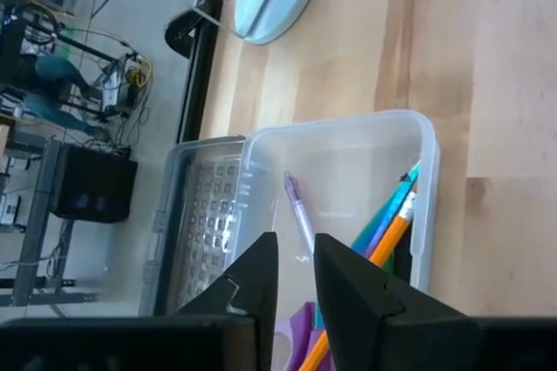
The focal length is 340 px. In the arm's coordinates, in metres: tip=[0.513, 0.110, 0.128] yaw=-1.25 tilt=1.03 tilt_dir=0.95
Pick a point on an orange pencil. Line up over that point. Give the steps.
Orange pencil: at (402, 220)
Spot straight below the gripper: (425, 281)
Gap right in the picture ≈ 0.003 m
Gap up in the picture ≈ 0.028 m
Picture right, in the arm's axes = (cos(yaw), sin(yaw)) = (cos(-1.25), sin(-1.25)) = (0.315, -0.949)
Picture up, in the arm's axes = (-sin(yaw), cos(yaw)) = (0.949, 0.315)
Move = gap right * picture right + gap up * picture up = 0.003 * (0.315, -0.949) + 0.028 * (0.949, 0.315) = (0.028, 0.006) m
New position = tip + move = (0.513, 0.110) + (0.028, 0.006) = (0.541, 0.116) m
Length of the move = sqrt(0.028^2 + 0.006^2) = 0.029 m
Lined up to begin with (within 0.02 m)? 0.029 >= 0.02, so no
